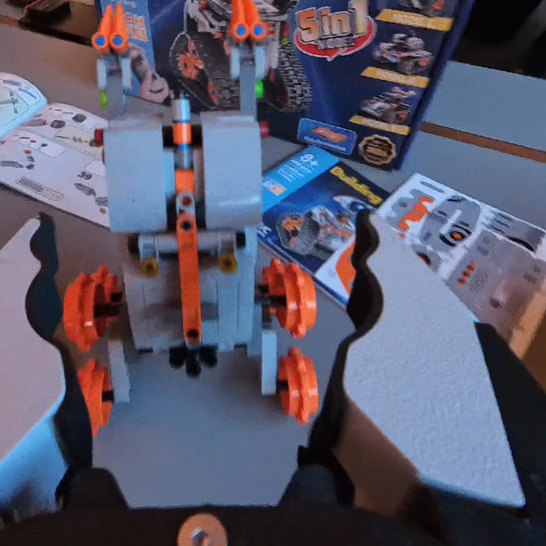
- est. distance the spot at (156, 222) to the spot at (27, 227) (centimeters): 6.3
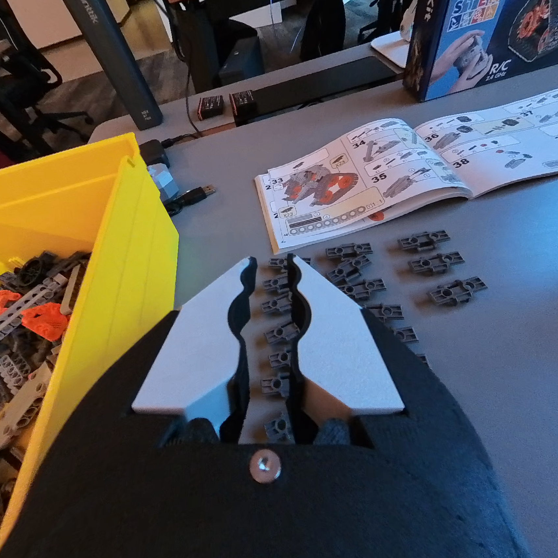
- est. distance the spot at (217, 167) to the spot at (85, 339) (centimeters): 29.4
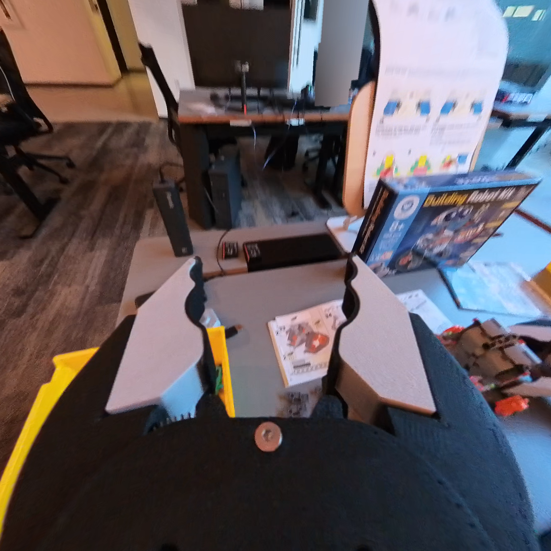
- est. distance the spot at (380, 360) to the spot at (518, 344) (centimeters): 35.2
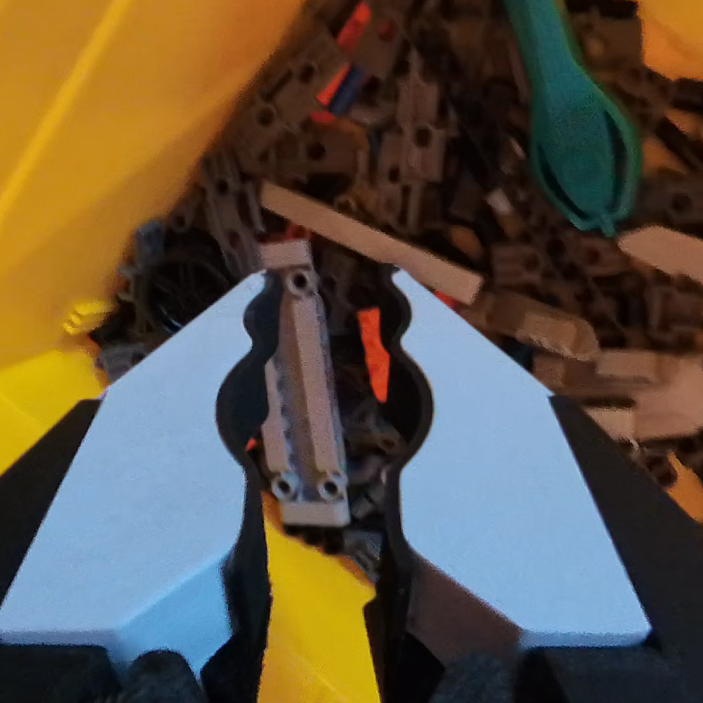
- est. distance the spot at (543, 512) to the spot at (569, 586) (centimeters): 1.0
